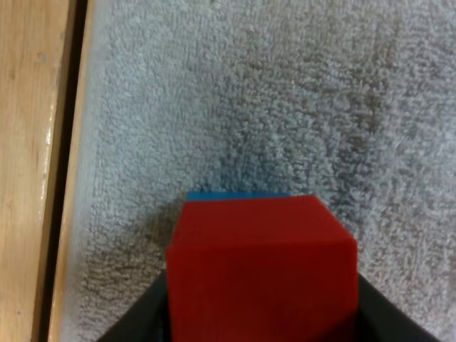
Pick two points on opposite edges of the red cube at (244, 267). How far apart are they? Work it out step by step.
True size: about 3.7 cm
Edges: (167, 267), (357, 267)
Size in the image = 357 - 167 = 190 px
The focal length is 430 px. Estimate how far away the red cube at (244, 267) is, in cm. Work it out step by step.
Depth = focal length * true size / size in the image = 430 * 3.7 / 190 = 8.4 cm
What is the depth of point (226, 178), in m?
0.170
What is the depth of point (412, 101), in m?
0.171
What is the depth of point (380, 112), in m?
0.170
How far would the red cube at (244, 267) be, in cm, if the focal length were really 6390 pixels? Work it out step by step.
Depth = focal length * true size / size in the image = 6390 * 3.7 / 190 = 124.4 cm
